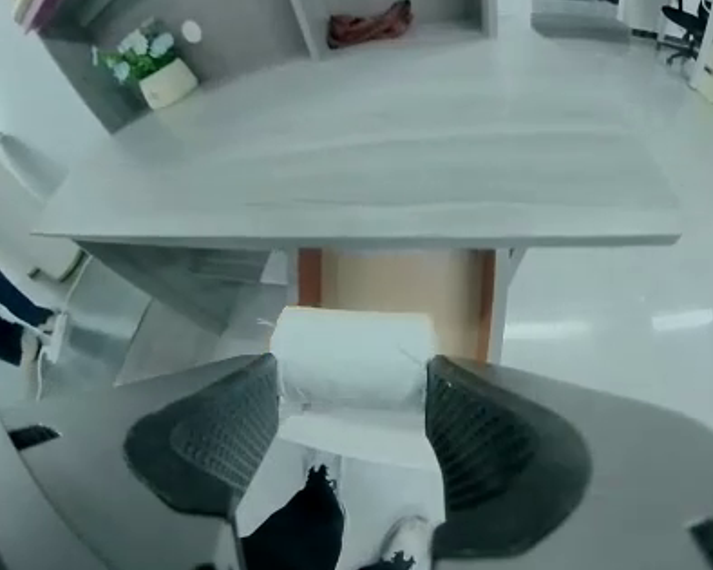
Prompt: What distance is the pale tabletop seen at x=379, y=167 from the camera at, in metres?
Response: 0.194 metres

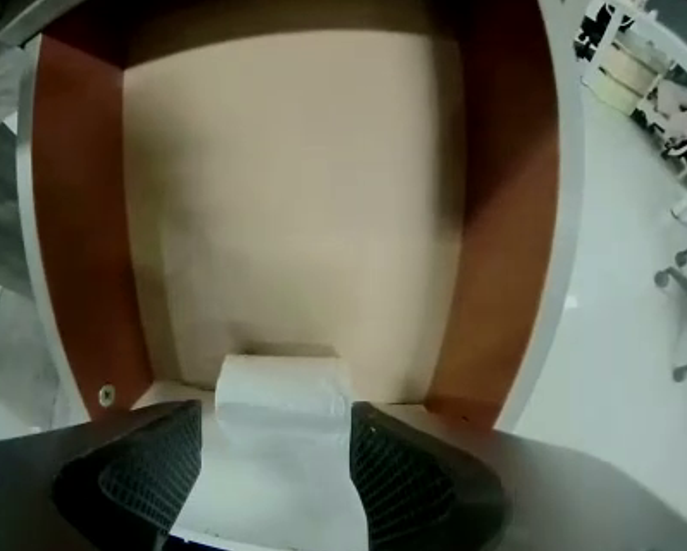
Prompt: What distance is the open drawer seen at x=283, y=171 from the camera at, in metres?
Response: 0.105 metres

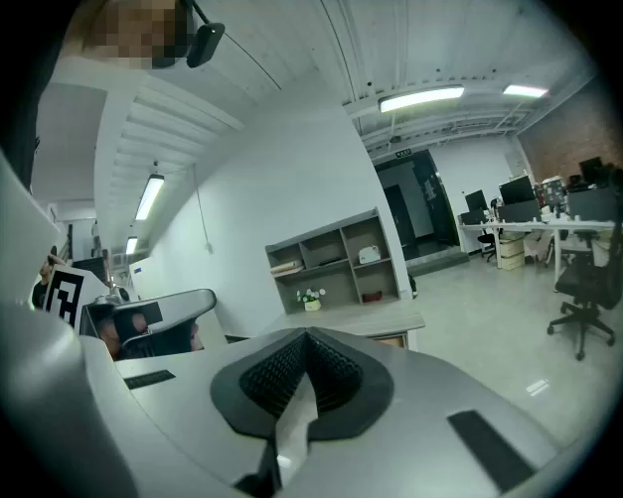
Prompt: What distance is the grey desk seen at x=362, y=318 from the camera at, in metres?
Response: 0.785 metres

